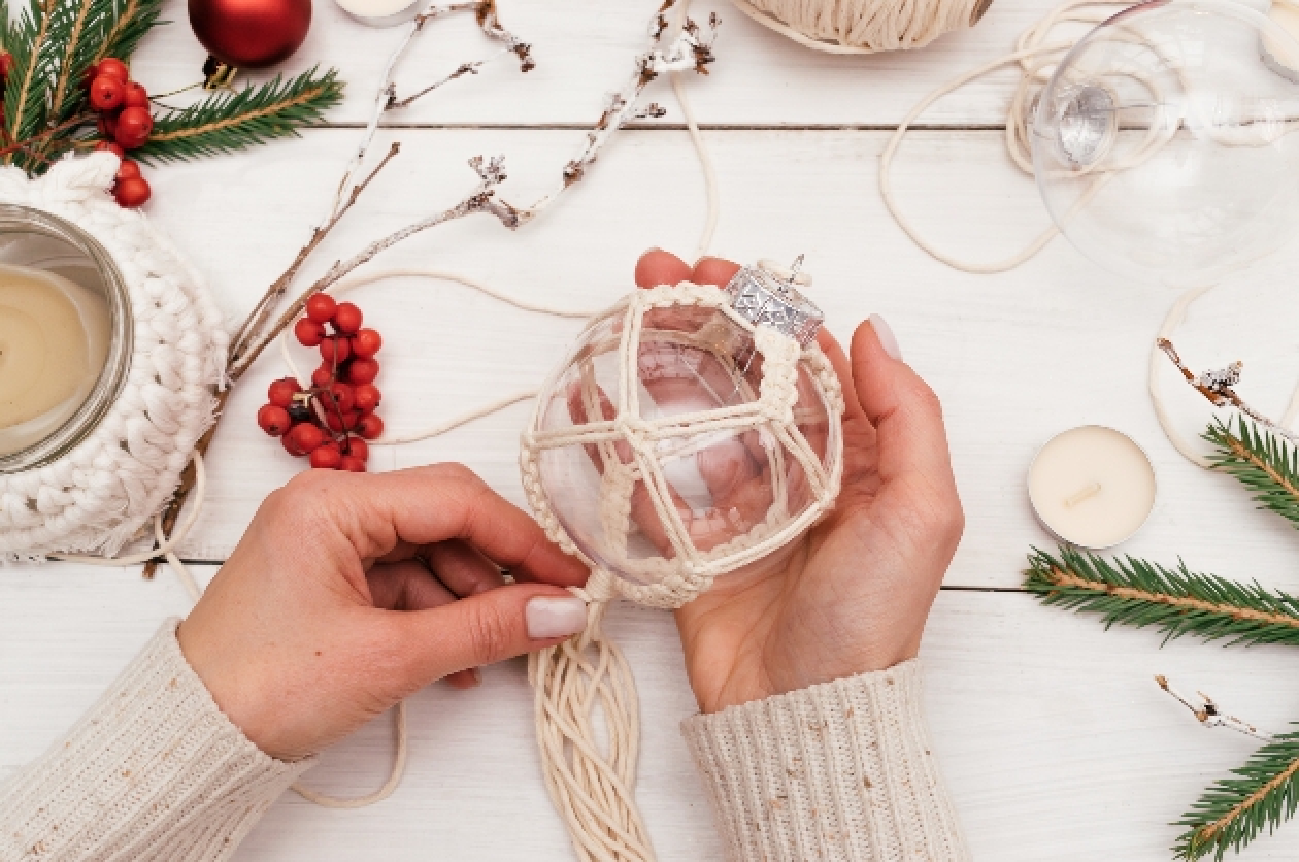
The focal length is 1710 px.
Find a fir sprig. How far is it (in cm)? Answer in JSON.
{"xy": [242, 118], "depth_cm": 55.1}
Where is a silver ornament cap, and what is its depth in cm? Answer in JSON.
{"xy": [776, 300], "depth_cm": 45.5}
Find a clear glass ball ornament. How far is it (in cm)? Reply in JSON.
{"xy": [683, 442], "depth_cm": 45.0}
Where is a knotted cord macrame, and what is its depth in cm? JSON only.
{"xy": [660, 576], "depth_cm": 46.2}
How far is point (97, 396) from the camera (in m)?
0.490
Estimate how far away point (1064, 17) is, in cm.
55.9
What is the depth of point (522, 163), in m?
0.560
